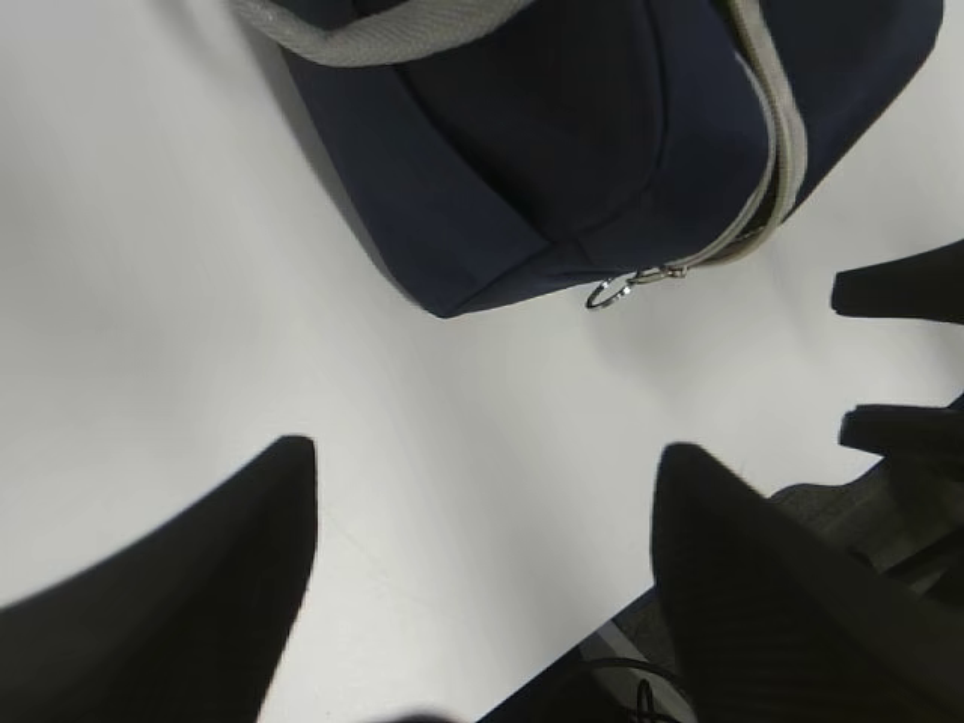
Looking at the grey strap handle at (419,29), you'd find the gripper off to the right in this shot.
The position of the grey strap handle at (419,29), relative to the bag at (527,149) in the camera's left/right, up/down and forward/back directions, is 3.2 cm left, 3.2 cm up and 0.9 cm back.
